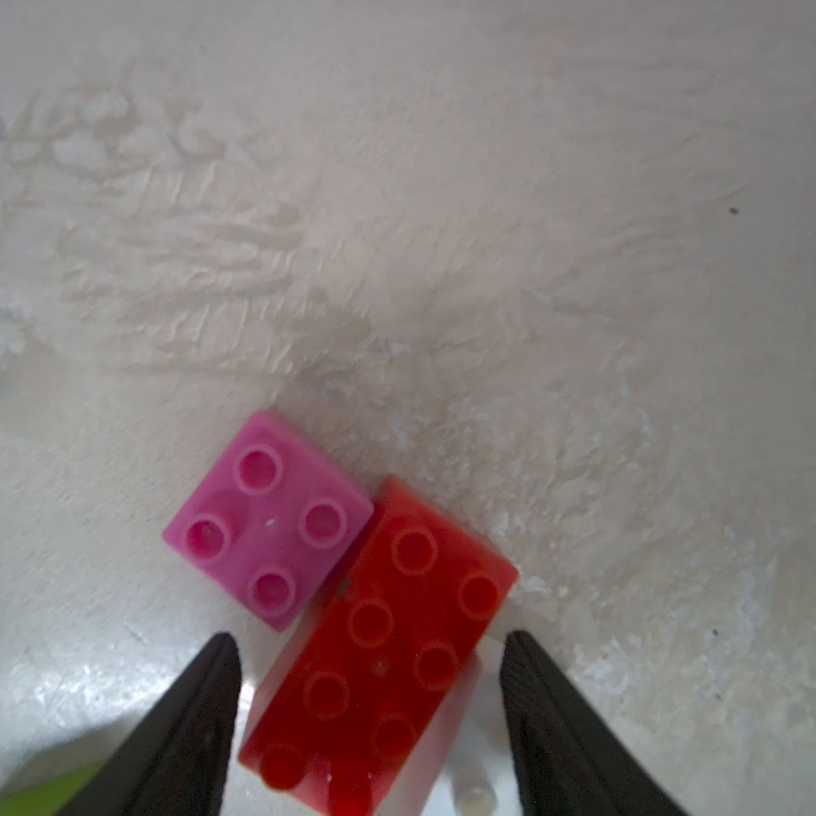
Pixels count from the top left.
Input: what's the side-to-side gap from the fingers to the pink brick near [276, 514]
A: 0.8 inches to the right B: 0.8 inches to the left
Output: B: 0.8 inches to the left
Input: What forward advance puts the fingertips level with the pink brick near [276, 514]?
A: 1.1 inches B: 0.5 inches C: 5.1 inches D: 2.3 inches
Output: B: 0.5 inches
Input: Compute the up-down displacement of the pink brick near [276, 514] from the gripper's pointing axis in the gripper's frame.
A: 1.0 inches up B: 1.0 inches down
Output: A: 1.0 inches up
